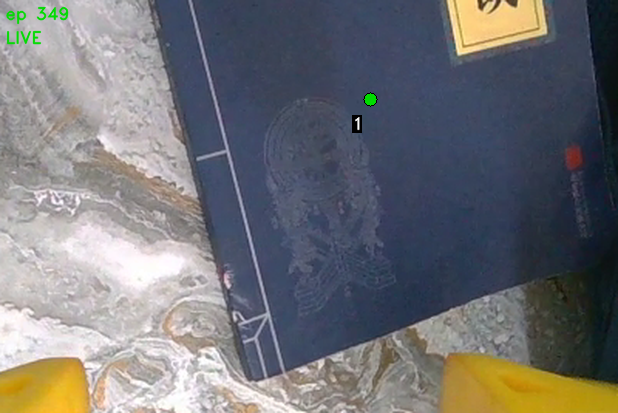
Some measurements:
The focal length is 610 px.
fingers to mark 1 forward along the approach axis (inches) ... 4.1
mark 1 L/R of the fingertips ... right
